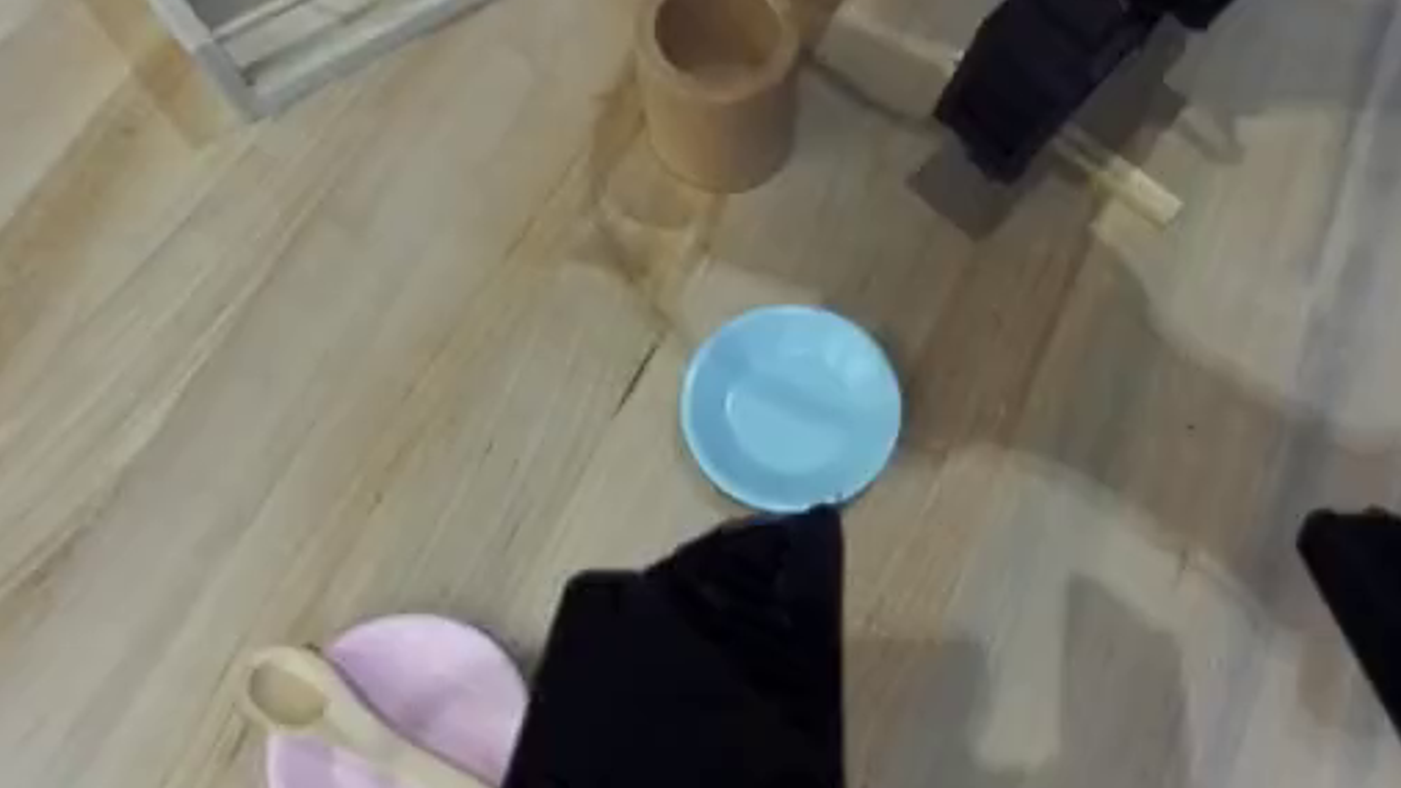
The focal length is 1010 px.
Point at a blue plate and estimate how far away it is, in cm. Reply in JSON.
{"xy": [788, 388], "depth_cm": 37.2}
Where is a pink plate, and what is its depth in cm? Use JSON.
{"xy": [432, 673], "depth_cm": 32.3}
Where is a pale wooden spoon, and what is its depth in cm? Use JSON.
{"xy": [297, 698], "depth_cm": 30.8}
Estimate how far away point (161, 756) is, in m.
0.32
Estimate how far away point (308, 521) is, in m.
0.34
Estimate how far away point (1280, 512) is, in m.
0.38
